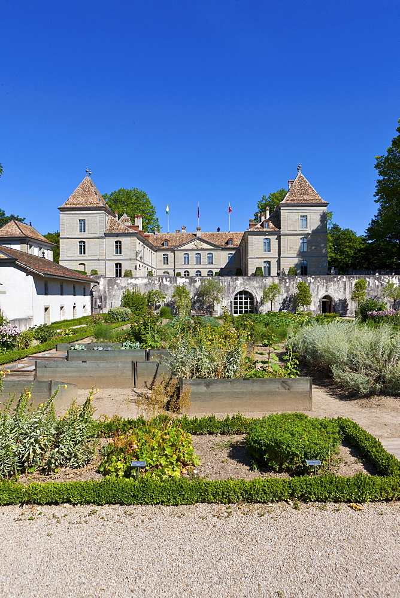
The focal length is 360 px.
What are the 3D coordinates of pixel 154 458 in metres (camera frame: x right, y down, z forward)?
(-0.55, 1.96, 4.35)

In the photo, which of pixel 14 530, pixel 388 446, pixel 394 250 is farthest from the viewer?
pixel 394 250

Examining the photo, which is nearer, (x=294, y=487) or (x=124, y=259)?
(x=294, y=487)

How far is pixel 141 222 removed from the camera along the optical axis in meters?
44.8

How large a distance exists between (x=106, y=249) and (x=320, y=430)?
118 feet

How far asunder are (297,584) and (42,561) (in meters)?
2.14

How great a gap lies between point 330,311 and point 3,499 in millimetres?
26900

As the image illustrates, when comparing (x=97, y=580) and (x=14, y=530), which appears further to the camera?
(x=14, y=530)

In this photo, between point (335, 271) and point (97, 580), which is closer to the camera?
point (97, 580)

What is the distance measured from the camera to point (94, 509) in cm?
383

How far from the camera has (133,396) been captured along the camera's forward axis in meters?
7.67

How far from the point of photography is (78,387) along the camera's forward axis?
26.9ft

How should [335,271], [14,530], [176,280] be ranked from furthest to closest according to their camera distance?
[335,271] → [176,280] → [14,530]

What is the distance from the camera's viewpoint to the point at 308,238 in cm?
3809

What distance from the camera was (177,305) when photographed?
26875mm

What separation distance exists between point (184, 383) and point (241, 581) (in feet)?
12.8

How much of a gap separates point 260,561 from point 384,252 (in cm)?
4222

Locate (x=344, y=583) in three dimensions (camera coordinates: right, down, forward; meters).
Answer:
(1.13, 2.25, 2.80)

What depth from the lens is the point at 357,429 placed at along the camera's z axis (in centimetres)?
542

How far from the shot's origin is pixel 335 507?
3.84 metres

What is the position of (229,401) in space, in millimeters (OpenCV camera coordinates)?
(550, 1904, 6605)

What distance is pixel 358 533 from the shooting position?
11.2 ft

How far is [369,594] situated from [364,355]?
238 inches
